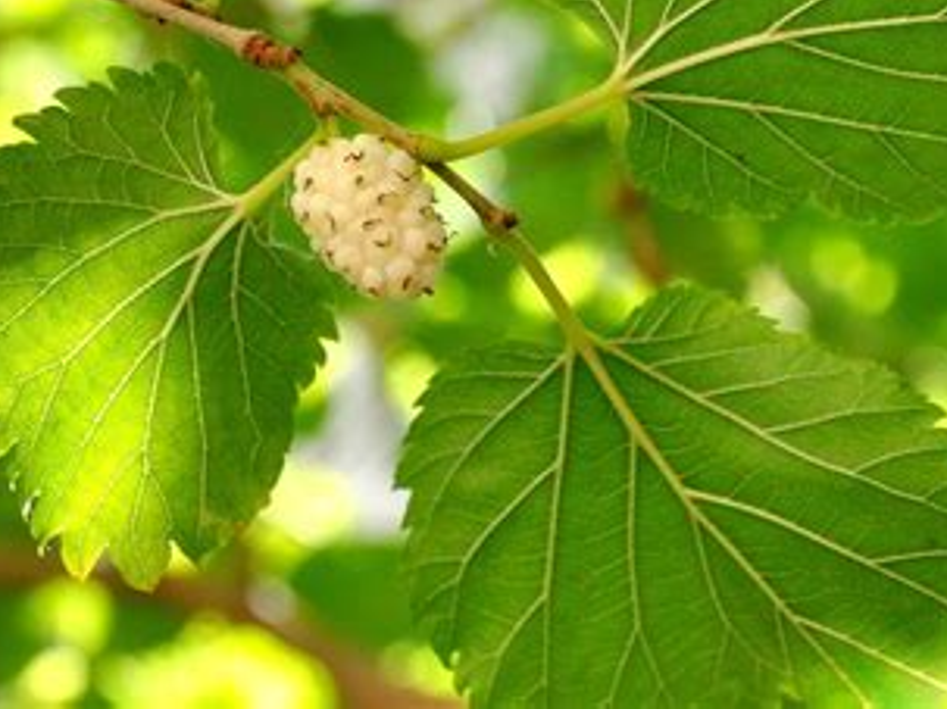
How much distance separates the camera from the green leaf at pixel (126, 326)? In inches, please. 15.0
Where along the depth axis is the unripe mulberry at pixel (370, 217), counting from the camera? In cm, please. 35.4
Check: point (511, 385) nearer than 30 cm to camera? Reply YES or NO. NO
